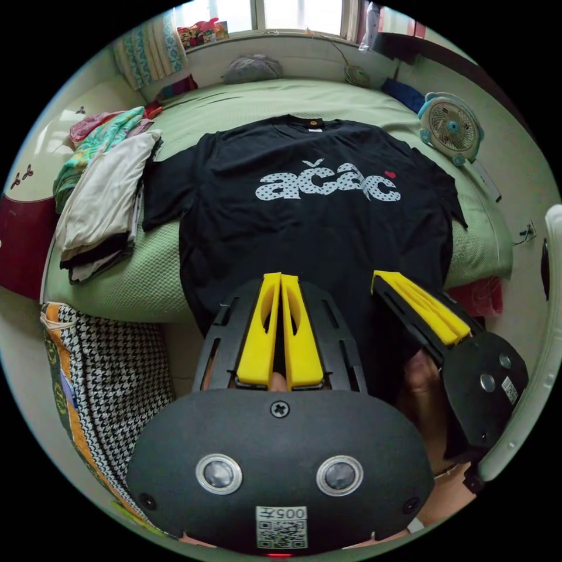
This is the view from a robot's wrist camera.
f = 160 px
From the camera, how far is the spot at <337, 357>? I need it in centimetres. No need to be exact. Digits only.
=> 7
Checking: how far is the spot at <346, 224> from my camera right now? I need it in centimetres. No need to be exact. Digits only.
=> 22
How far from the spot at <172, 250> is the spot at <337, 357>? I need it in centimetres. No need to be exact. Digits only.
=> 27
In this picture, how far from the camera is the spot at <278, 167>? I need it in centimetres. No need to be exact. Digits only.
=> 25
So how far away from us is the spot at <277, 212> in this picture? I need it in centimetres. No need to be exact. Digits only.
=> 22
